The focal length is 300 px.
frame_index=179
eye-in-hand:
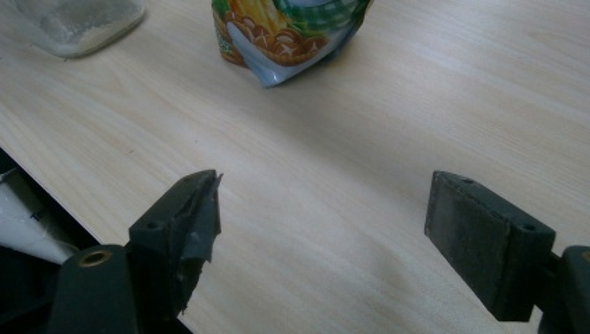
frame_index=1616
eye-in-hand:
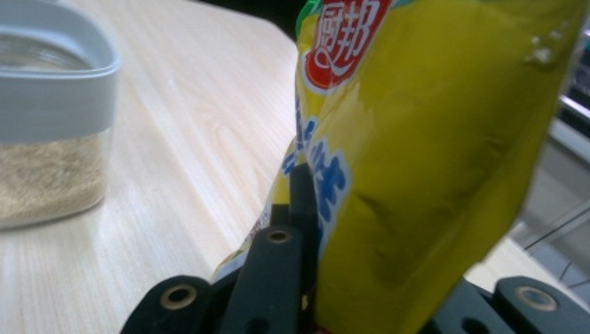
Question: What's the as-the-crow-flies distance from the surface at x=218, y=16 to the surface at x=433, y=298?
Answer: approx. 640mm

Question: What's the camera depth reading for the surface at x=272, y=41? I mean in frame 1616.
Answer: approx. 614mm

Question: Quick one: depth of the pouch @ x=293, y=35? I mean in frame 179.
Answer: approx. 141mm

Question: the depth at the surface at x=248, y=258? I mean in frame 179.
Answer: approx. 129mm

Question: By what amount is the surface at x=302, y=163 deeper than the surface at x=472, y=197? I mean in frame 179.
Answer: approx. 76mm

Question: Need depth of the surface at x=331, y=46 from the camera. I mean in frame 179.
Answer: approx. 155mm

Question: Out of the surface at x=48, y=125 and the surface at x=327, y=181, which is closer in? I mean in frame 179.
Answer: the surface at x=327, y=181

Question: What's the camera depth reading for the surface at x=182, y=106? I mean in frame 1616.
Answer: approx. 330mm

